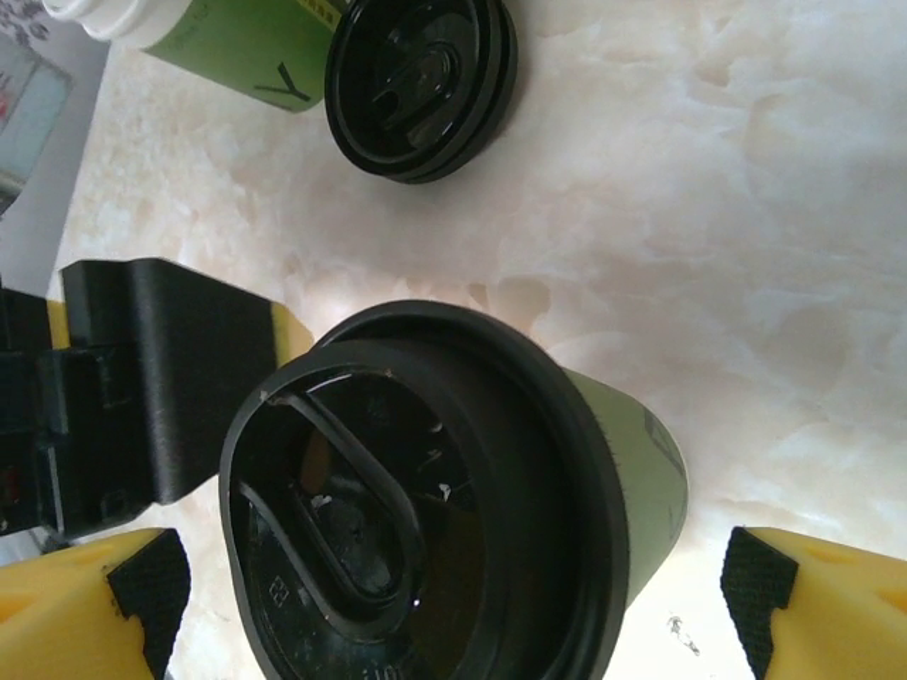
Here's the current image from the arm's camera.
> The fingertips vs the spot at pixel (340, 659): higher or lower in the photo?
Higher.
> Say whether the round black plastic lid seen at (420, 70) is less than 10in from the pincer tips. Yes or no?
Yes.
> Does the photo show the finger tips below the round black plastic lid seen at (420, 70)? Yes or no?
Yes.
